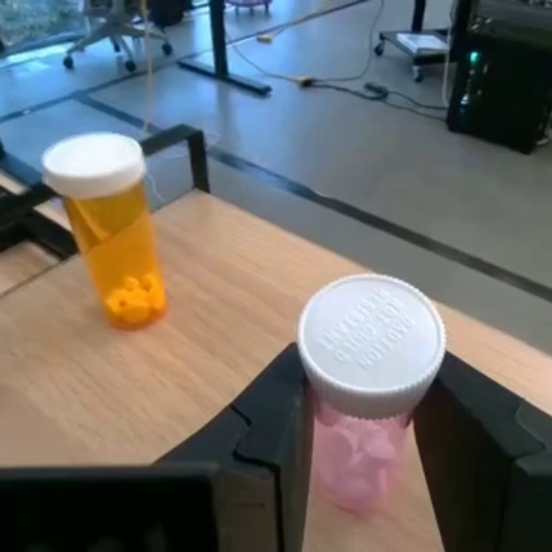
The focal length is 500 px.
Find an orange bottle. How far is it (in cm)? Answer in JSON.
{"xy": [111, 230], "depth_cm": 14.7}
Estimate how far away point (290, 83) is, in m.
2.932
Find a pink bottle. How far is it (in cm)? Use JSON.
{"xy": [368, 368], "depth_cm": 8.4}
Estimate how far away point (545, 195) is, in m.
2.100
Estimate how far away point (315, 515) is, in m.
0.127
